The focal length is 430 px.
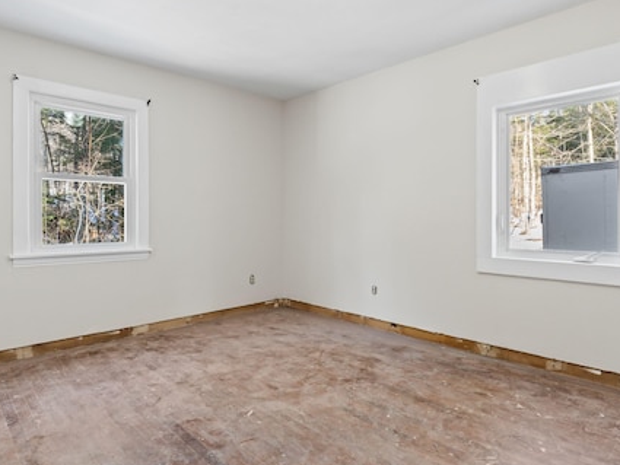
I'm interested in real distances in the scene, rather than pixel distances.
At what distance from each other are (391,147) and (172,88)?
7.72ft

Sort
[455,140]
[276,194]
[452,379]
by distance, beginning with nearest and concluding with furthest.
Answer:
[452,379], [455,140], [276,194]

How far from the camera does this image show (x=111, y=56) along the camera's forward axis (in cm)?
395

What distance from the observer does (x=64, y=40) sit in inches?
141

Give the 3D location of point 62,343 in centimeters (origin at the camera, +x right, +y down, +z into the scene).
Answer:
(-214, 95, 369)

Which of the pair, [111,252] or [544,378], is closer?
[544,378]

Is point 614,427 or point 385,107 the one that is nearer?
point 614,427

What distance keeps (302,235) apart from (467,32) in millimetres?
2825

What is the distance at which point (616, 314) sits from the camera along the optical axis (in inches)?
114

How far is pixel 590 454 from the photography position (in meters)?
2.06

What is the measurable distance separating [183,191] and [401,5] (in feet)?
9.14

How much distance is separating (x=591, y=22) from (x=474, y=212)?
1.58 metres

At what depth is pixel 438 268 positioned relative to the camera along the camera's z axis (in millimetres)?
3915

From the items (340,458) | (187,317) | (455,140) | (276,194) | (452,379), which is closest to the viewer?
(340,458)

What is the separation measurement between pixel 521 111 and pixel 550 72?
36 centimetres

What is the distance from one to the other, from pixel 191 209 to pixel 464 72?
9.90 feet

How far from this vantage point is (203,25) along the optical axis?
333 cm

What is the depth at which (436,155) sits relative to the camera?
3.91m

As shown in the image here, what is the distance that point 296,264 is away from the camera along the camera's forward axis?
17.6 feet

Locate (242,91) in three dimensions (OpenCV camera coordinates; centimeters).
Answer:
(-80, -169, 506)

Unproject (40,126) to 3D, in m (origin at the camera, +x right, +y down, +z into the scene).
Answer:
(-2.31, -0.91, 3.63)

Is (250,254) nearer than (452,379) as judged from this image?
No

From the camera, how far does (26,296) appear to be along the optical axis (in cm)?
351
